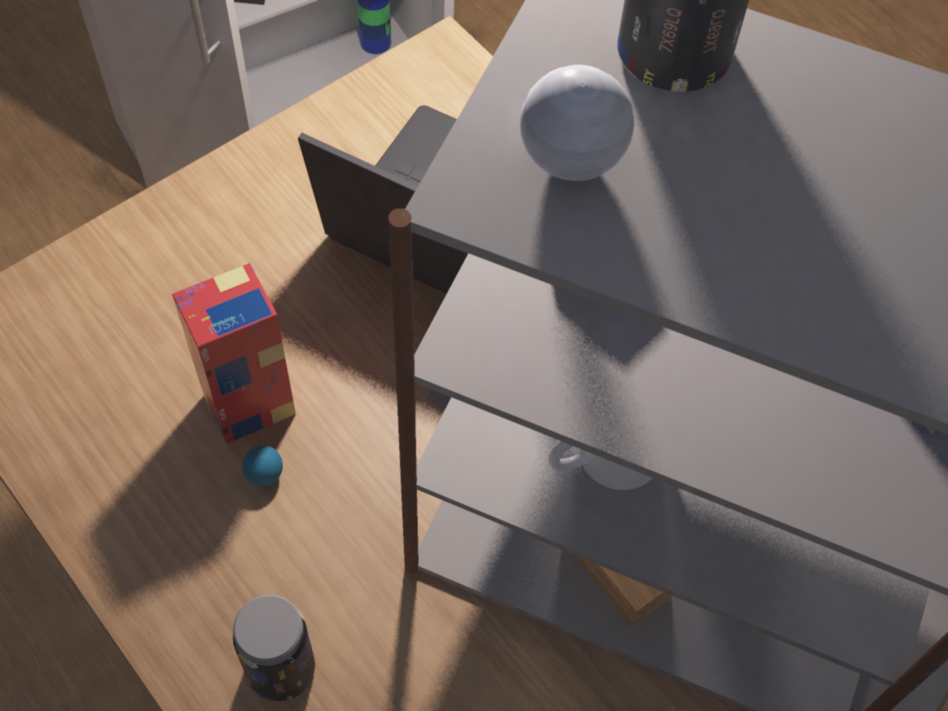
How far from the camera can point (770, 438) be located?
921mm

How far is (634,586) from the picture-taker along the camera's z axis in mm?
1210

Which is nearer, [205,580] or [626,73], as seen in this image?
[626,73]

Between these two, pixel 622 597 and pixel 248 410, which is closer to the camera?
pixel 622 597

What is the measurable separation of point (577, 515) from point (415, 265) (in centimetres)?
41.0

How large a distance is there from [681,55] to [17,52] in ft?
6.625

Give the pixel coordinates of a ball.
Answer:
(262, 465)

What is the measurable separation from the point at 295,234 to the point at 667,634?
0.591 meters

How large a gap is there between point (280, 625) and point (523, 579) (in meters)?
0.252

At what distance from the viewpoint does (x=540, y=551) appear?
1270 mm

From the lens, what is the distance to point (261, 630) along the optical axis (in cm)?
111.3

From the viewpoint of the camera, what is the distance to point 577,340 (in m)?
0.956

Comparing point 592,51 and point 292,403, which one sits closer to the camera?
point 592,51

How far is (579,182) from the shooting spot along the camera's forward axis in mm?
795

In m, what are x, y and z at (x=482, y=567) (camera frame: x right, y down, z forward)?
(0.008, 0.202, 1.260)

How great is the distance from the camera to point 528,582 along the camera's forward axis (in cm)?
125.4

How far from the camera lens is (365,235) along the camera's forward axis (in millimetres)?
1395

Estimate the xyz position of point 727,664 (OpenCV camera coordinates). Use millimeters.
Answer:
(233, 285, 1219)
